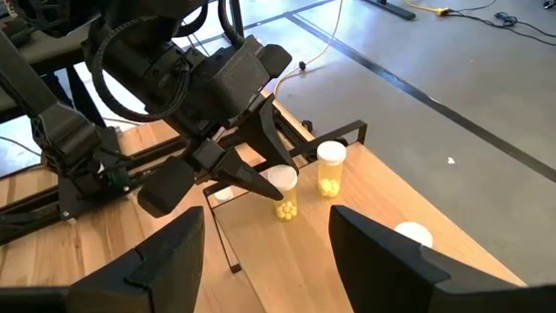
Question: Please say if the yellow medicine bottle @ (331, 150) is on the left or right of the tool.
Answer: Confirmed: right.

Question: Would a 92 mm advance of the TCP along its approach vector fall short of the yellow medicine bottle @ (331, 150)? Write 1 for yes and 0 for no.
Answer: 1

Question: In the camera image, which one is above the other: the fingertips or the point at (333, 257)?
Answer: In the camera image, the fingertips are above the point at (333, 257).

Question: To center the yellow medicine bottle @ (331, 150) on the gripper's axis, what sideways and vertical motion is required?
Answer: Go 75 mm to the right and 42 mm down.

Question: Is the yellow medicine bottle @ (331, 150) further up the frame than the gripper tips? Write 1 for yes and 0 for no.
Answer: 1.

